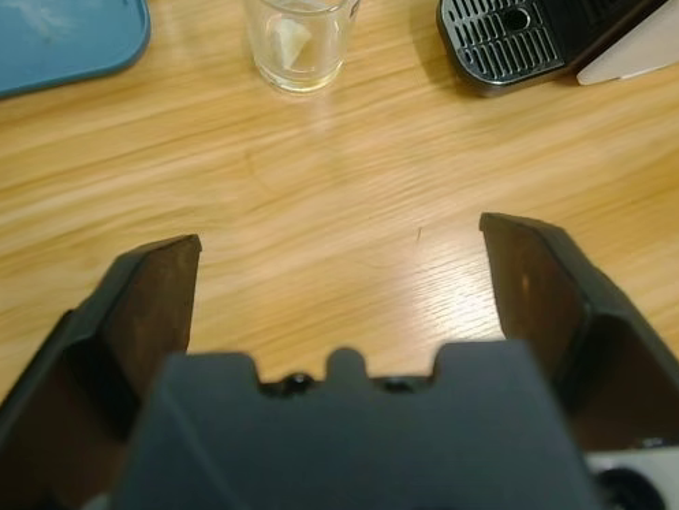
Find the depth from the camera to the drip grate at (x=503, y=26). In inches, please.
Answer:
11 inches
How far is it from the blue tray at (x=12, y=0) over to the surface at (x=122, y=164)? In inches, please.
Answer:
5 inches
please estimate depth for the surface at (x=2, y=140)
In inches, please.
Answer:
10 inches
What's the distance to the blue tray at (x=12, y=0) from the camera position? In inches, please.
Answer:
11 inches
